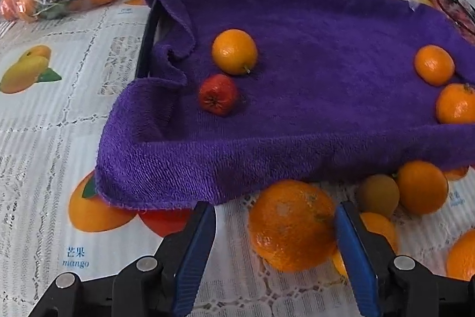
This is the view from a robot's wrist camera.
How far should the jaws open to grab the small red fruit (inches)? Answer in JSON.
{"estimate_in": 1.0}
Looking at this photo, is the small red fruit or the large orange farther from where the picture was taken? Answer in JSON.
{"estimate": "small red fruit"}
